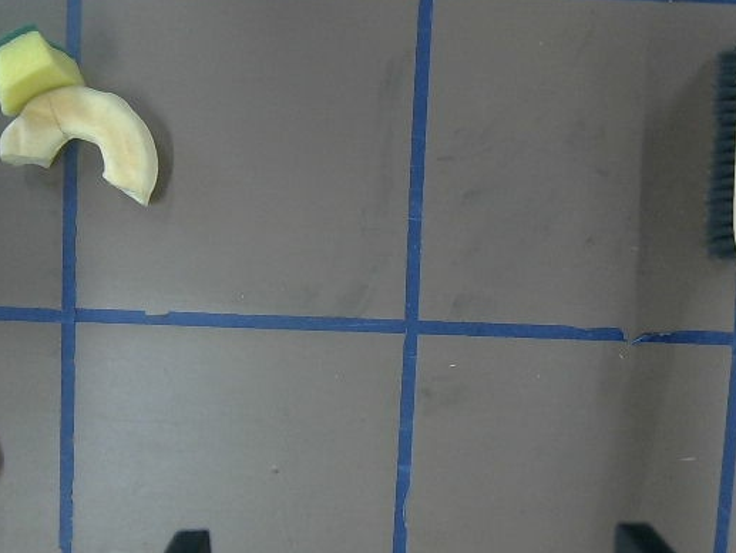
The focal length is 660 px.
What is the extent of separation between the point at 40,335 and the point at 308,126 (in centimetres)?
24.2

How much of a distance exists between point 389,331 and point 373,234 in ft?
0.228

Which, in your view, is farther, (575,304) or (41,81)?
(575,304)

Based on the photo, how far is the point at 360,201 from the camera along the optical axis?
467 mm

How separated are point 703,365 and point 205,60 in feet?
1.354

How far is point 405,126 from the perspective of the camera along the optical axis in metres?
0.465

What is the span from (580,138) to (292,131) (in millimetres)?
200

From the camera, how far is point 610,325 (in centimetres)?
47.2

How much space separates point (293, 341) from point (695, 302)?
11.30 inches

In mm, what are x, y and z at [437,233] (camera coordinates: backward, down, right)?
(-468, -30, 49)

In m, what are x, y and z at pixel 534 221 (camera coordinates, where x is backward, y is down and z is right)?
(-0.469, -0.038, 0.117)

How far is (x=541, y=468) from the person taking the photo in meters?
0.476

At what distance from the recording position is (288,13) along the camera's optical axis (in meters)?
0.461

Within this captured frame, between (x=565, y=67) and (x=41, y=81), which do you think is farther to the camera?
(x=565, y=67)

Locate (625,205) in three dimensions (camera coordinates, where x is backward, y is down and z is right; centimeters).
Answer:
(-46.9, -4.9, 18.1)

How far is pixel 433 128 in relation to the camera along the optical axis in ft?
1.526

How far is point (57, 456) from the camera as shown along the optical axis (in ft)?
1.544

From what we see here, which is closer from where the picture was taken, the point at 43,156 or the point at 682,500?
the point at 43,156

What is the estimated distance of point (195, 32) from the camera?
18.16 inches

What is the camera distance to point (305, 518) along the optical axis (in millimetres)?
475

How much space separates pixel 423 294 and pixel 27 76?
294 mm
